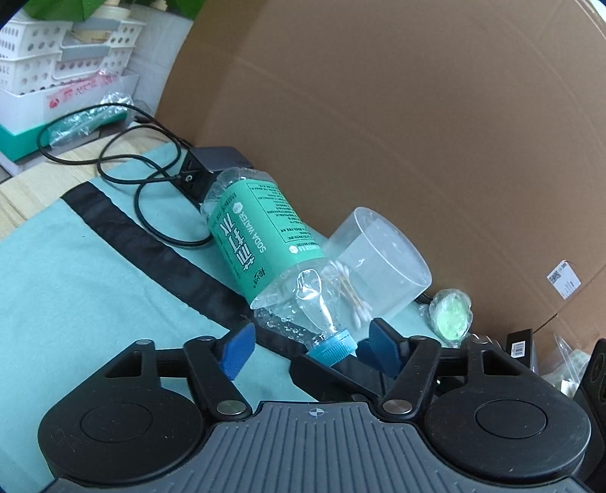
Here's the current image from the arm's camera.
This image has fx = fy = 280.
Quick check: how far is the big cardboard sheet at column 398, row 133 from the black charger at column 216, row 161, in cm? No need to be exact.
approx. 19cm
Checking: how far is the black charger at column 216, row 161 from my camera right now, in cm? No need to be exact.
approx. 25cm
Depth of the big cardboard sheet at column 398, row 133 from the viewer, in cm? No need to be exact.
approx. 27cm
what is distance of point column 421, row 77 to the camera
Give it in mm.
approx. 229mm
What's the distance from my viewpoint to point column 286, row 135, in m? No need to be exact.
approx. 0.29m
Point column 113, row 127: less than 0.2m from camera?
nope
